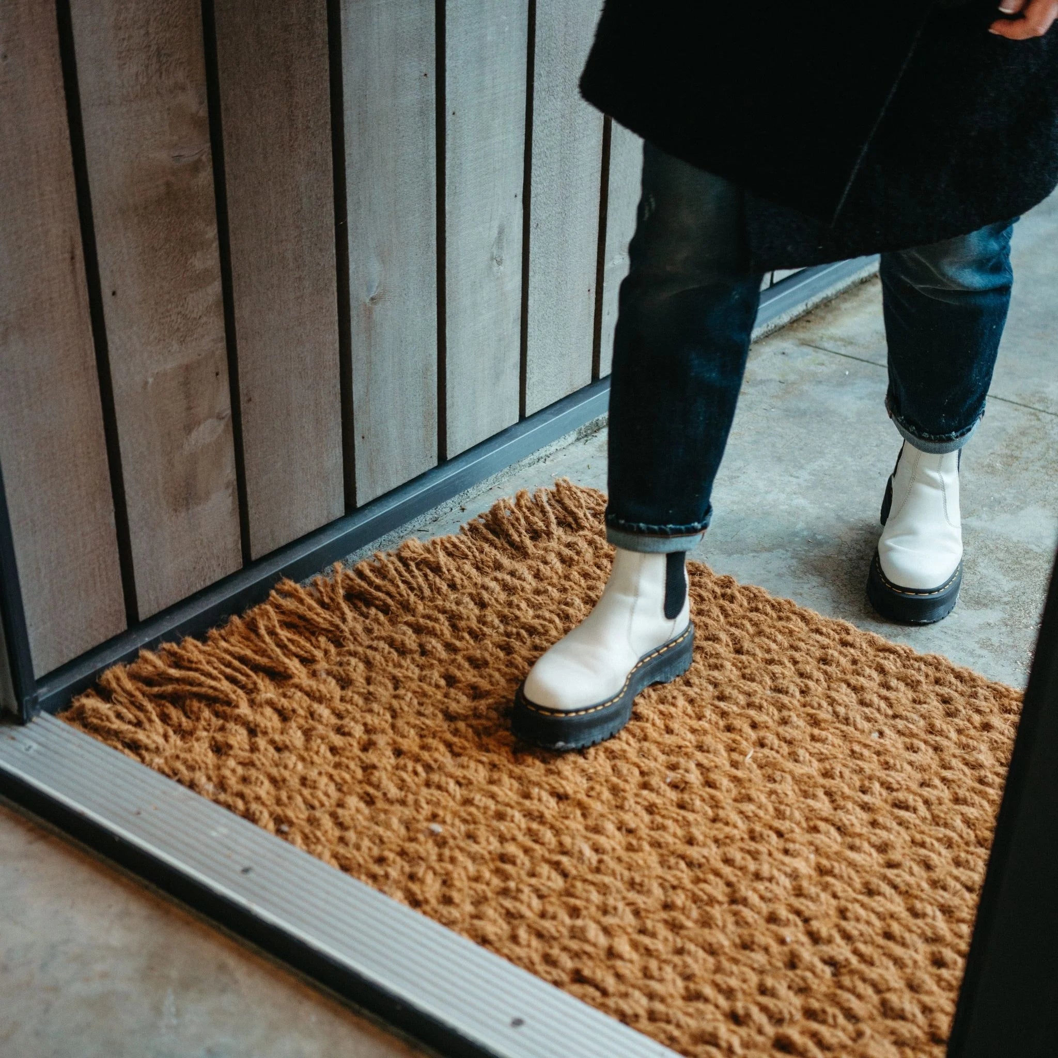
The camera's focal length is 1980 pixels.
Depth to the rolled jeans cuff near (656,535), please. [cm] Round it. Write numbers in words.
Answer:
Two hundred seventy-three centimetres
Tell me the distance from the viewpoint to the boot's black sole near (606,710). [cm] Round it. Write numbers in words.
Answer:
Two hundred seventy-three centimetres
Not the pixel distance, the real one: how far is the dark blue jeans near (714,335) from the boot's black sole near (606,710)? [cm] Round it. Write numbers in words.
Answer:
Fifty-four centimetres
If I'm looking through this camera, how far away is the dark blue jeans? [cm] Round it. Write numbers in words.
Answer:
Two hundred sixty-two centimetres
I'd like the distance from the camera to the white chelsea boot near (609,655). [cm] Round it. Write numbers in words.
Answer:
Two hundred seventy-five centimetres
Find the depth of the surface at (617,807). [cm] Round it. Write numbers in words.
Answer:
Two hundred sixty-three centimetres
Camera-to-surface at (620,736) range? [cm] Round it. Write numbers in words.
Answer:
Two hundred seventy-seven centimetres
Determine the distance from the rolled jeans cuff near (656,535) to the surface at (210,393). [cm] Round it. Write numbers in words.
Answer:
Sixty-eight centimetres
